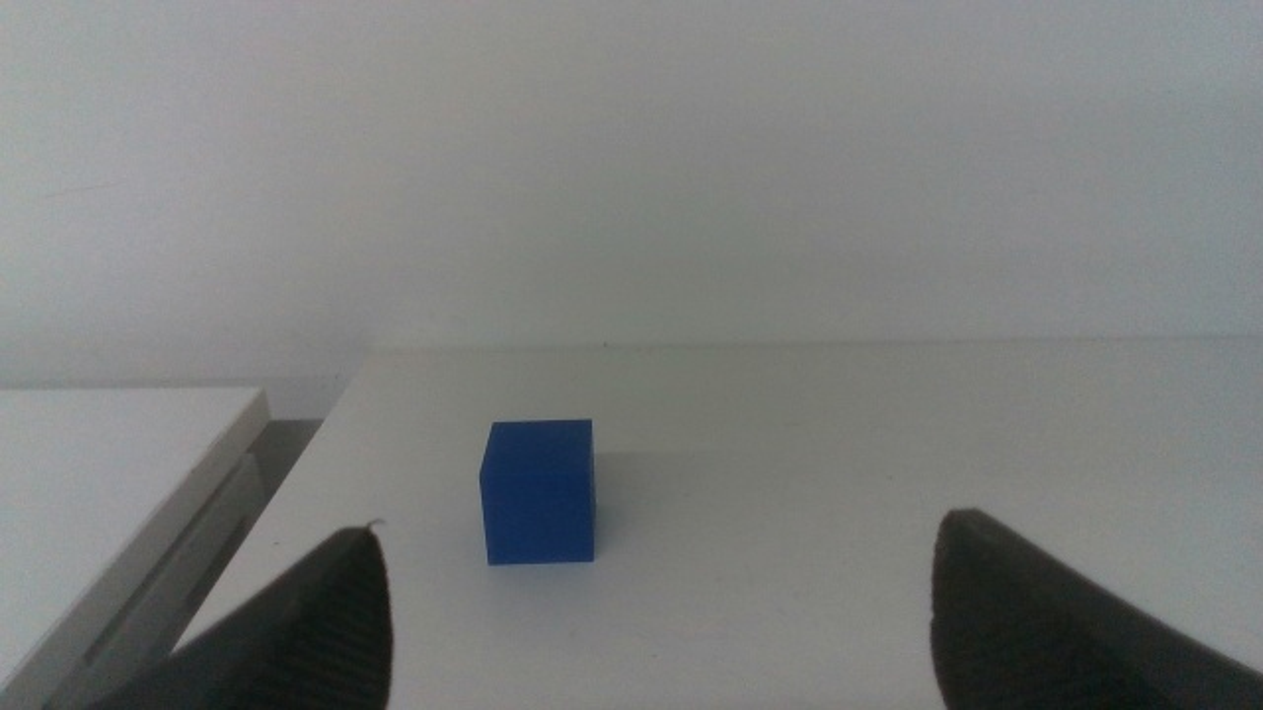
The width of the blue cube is 5.0 centimetres.
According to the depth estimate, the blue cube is 40.5 centimetres from the camera.
